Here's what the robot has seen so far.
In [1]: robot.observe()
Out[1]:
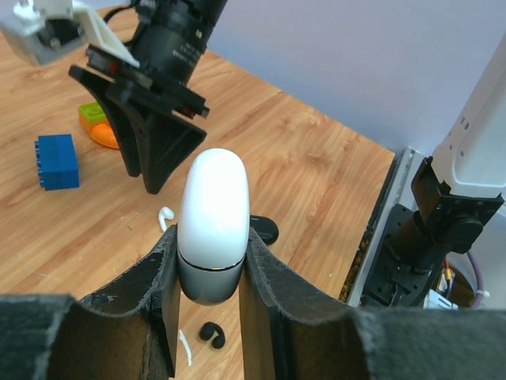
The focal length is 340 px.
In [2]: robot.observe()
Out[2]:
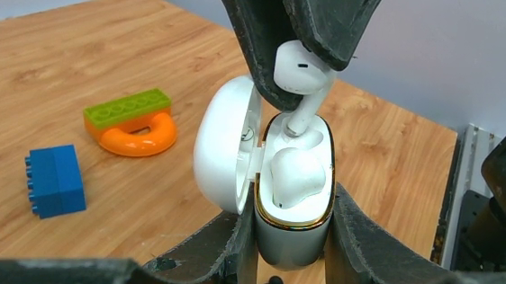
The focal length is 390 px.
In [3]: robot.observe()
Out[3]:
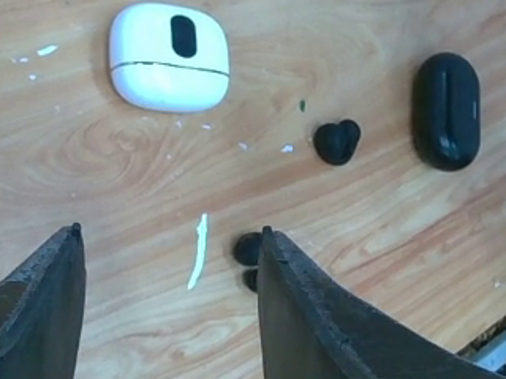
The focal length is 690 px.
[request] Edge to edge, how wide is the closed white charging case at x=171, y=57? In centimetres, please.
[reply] 5.2 centimetres.
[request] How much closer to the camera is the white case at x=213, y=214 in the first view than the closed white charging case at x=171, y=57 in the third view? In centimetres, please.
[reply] 17.4 centimetres.
